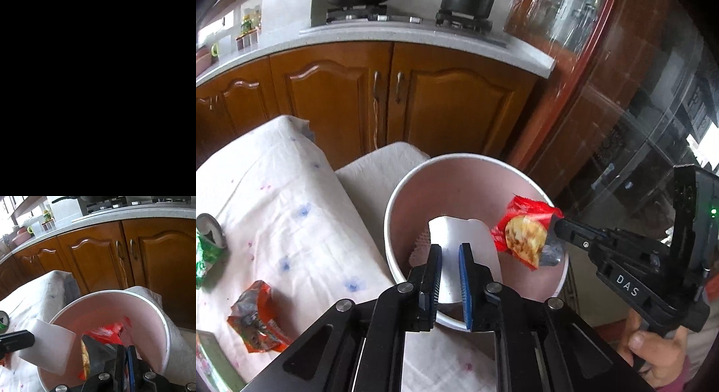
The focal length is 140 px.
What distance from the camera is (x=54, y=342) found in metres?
0.15

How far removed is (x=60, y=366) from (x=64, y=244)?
80.8 cm

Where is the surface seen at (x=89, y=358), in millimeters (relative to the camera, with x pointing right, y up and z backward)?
(-10, -60, -120)

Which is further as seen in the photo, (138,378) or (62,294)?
(62,294)

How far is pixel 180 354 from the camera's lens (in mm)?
305

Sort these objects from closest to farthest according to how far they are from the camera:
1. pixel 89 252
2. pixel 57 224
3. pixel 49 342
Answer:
pixel 49 342 < pixel 89 252 < pixel 57 224

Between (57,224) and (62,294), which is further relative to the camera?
(57,224)

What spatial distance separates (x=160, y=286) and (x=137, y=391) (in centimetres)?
67.9

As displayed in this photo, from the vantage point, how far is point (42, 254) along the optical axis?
1.03 m

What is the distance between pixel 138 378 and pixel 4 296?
1.63 m

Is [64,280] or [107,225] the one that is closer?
[64,280]

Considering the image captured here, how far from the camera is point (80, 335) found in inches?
10.88

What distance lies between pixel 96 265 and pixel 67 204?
0.63 meters

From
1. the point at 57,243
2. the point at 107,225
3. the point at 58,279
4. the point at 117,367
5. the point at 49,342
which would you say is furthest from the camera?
the point at 57,243

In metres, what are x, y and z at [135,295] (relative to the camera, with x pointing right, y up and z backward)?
(0.060, -0.001, -0.215)

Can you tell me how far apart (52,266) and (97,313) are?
2.972 feet

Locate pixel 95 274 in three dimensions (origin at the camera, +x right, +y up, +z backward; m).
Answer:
(-0.016, 0.125, -0.862)

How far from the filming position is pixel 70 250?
835 millimetres

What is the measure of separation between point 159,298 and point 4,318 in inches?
25.97

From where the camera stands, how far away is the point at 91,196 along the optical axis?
0.72 metres

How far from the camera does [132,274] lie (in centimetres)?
71.5

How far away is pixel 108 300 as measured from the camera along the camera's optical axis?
0.25 meters

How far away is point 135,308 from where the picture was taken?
232 millimetres
